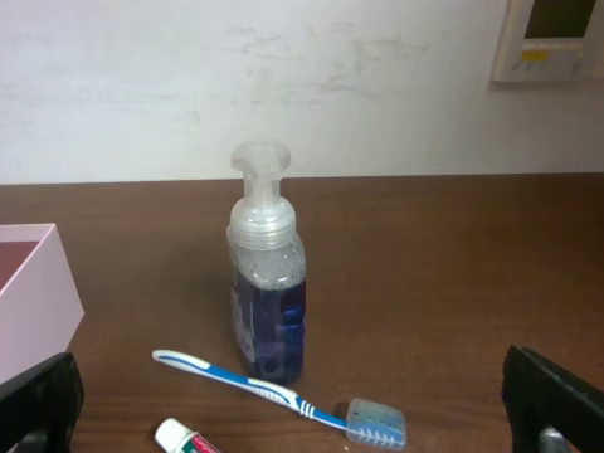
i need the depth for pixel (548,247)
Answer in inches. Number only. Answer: 18.7
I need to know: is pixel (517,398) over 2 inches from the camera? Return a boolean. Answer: True
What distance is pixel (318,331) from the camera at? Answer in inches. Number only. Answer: 13.6
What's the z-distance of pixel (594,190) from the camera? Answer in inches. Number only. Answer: 24.4
